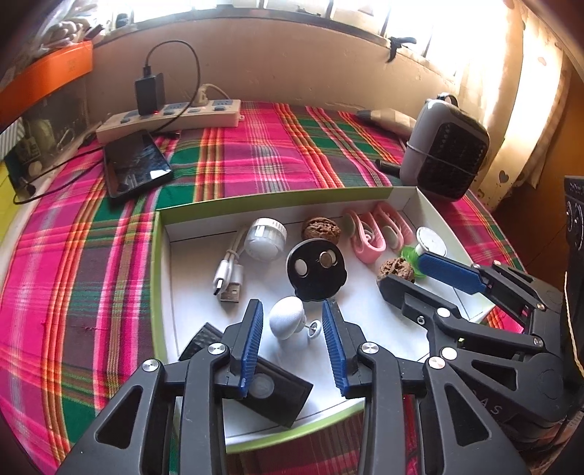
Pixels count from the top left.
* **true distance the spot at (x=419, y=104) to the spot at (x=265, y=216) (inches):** 23.5
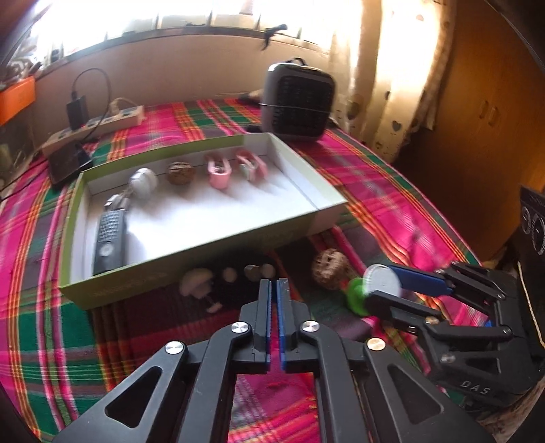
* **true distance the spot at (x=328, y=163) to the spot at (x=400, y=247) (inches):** 6.7
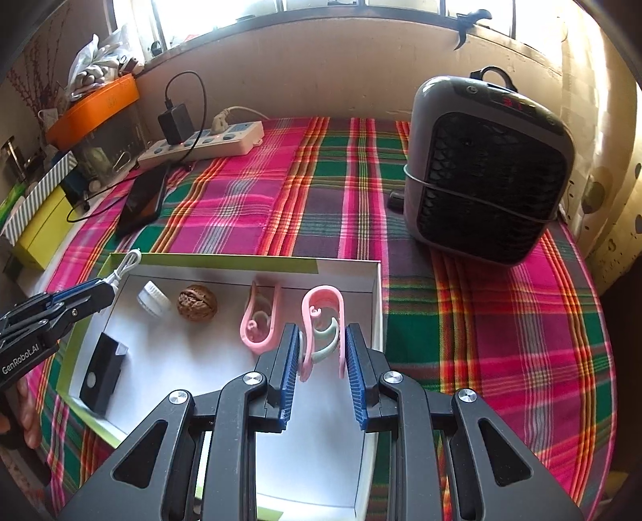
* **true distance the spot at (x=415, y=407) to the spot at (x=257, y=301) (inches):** 4.7
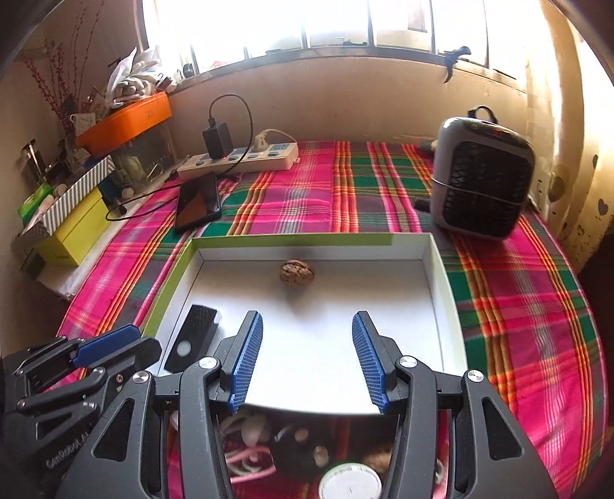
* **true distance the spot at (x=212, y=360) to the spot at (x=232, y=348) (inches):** 0.4
